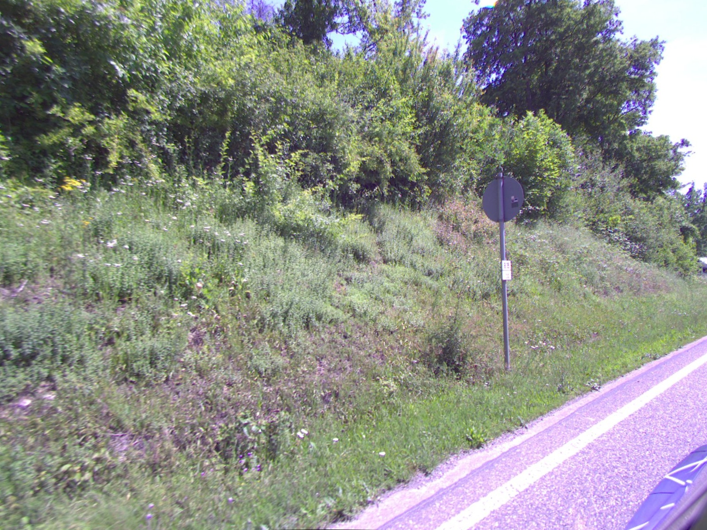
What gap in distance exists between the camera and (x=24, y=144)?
508 centimetres

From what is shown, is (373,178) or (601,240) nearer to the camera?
(373,178)

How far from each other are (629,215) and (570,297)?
1381 cm

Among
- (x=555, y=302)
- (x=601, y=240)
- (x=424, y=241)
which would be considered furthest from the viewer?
(x=601, y=240)

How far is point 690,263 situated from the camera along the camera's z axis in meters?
28.2

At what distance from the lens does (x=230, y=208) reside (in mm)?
6213

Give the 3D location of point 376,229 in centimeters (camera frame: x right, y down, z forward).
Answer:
(44, -68, 857)

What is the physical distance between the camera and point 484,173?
15.3 metres

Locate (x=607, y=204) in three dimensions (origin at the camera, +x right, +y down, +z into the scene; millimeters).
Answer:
(10642, -2454, 19092)

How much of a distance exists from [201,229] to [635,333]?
27.2 feet

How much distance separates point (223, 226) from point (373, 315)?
2.35 meters

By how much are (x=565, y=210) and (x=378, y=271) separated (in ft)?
39.8

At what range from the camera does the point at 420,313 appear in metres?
6.22

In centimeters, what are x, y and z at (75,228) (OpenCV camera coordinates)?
(-300, -38, 455)

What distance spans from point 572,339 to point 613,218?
14.0 meters

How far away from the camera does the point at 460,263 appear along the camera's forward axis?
863 cm

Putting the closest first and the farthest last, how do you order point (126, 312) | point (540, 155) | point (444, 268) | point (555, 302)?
1. point (126, 312)
2. point (444, 268)
3. point (555, 302)
4. point (540, 155)

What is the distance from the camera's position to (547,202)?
15.5 meters

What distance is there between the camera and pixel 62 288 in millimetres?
3956

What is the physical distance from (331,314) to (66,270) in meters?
2.80

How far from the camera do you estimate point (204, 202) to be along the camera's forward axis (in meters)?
6.05

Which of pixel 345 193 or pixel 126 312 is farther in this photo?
pixel 345 193
